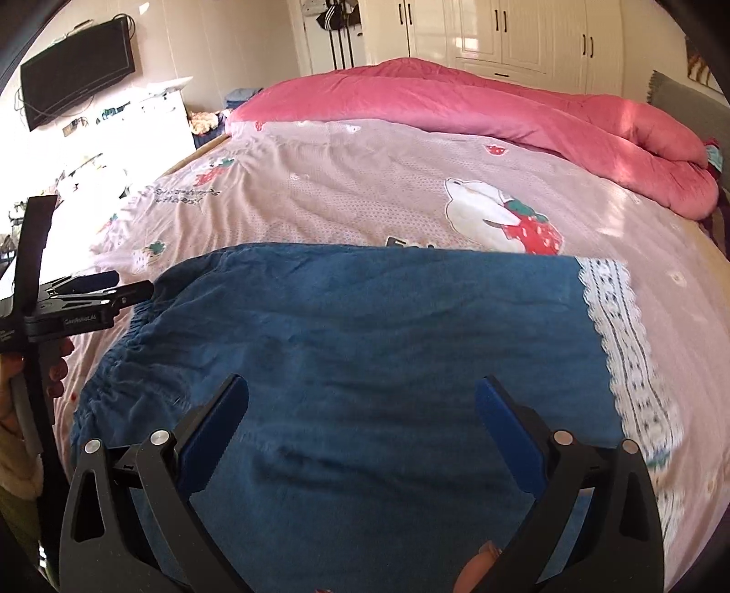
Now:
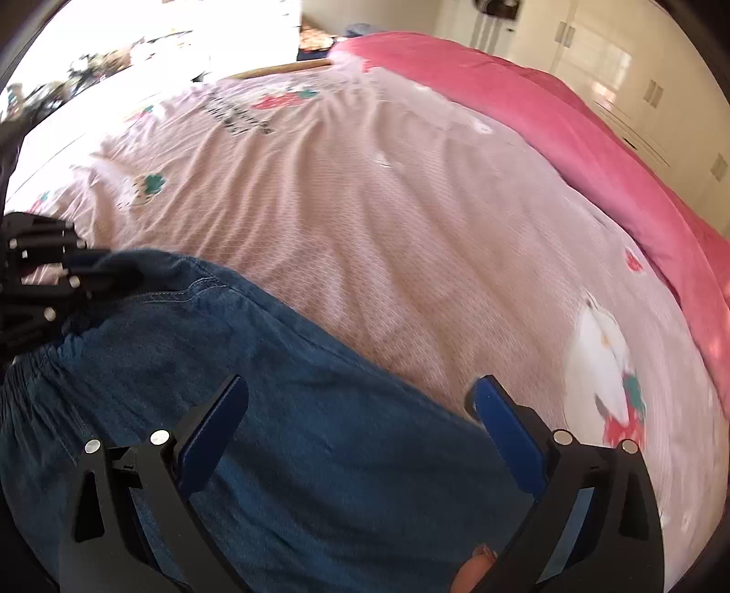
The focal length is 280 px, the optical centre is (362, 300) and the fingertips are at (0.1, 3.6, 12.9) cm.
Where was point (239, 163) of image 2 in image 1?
[210, 214]
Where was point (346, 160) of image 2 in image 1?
[274, 186]
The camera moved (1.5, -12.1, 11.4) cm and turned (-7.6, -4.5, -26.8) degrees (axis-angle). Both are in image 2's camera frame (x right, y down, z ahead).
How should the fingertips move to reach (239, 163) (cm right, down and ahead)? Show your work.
Match in image 1: (210, 214)
Lens distortion: large, but it has little effect on this depth
Corrected for the turn = (210, 214) rotated by (7.6, 4.5, 26.8) degrees = (292, 119)
Disparity in x = 292 - 239 = 53 px
Pixels from centre = 292 - 362 = -70 px
Depth = (focal length * move right - pixels from centre * move ahead) / disparity = (280 * 1.5 - (-70) * 11.4) / 53 = (420 - (-798)) / 53 = 1218 / 53 = 23.0 cm
Right of the camera: about -12.0 cm
Down from the camera: about -13.3 cm
From the fingertips = (right, down, depth) - fingertips = (-12.0, -13.3, 23.0) - (0.1, 3.6, 12.9) = (-12.1, -16.9, 10.1) cm
Between the fingers? no
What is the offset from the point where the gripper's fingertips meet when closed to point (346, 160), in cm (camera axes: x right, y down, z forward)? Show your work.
Match in image 1: (274, 186)
Lens distortion: too large to triangulate
Estimated depth: about 24.9 cm
Right of the camera: about -1.5 cm
Down from the camera: about -13.7 cm
From the fingertips = (right, down, depth) - fingertips = (-1.5, -13.7, 24.9) - (0.1, 3.6, 12.9) = (-1.6, -17.3, 12.0) cm
Between the fingers? no
